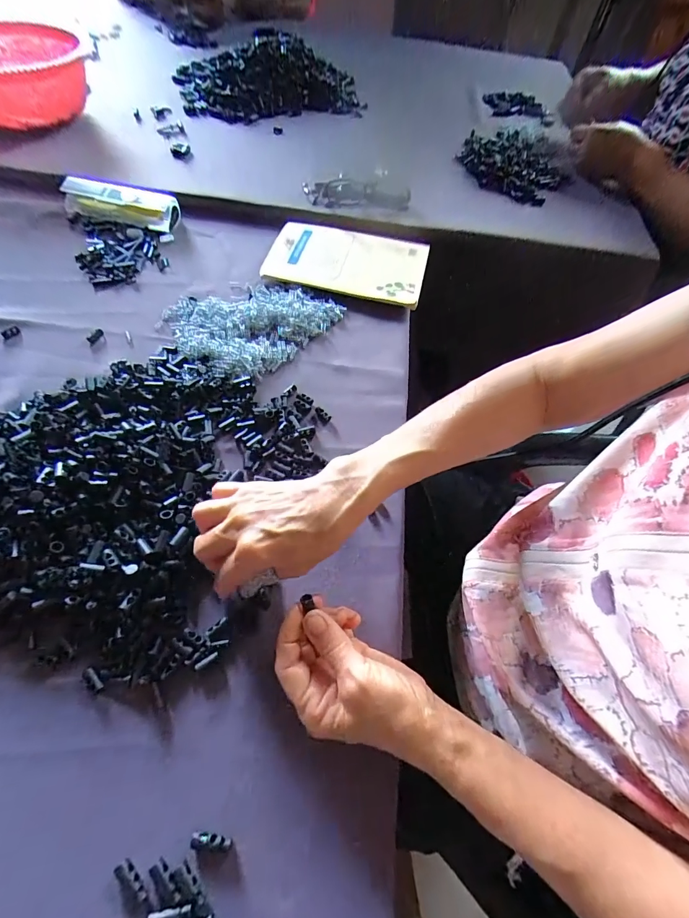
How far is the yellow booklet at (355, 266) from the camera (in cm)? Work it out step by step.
Endpoints: (271, 246), (424, 278)
Physical size ≈ 21.0 cm
Apparent size = √((424 − 271)² + (278 − 246)²) = 156 px
Focal length ≈ 390 px
Distance = focal length × physical size ÷ apparent size = 390 × 21.0 ÷ 156 = 52.5 cm
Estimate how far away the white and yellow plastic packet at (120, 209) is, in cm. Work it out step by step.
Endpoints: (60, 191), (180, 215)
Physical size ≈ 16.9 cm
Apparent size = √((180 − 60)² + (215 − 191)²) = 122 px
Distance = focal length × physical size ÷ apparent size = 390 × 16.9 ÷ 122 = 54.0 cm
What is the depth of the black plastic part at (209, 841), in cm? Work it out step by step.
Endpoints: (190, 841), (233, 843)
Physical size ≈ 2.7 cm
Apparent size = √((233 − 190)² + (843 − 841)²) = 43 px
Distance = focal length × physical size ÷ apparent size = 390 × 2.7 ÷ 43 = 24.5 cm
